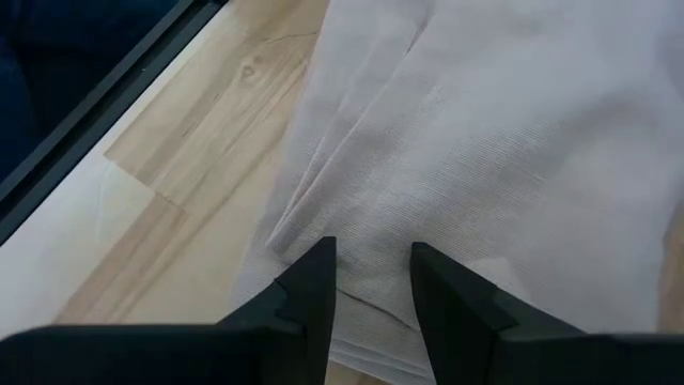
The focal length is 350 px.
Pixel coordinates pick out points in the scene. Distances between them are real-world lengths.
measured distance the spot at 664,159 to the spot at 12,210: 0.230 meters
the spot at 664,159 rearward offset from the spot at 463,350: 0.041 meters
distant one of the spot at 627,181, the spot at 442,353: The spot at 627,181
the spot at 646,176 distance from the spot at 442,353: 0.091 meters
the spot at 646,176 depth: 0.111 meters
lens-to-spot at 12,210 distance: 0.129 meters
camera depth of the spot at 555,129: 0.113 meters
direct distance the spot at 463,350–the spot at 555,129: 0.081 meters
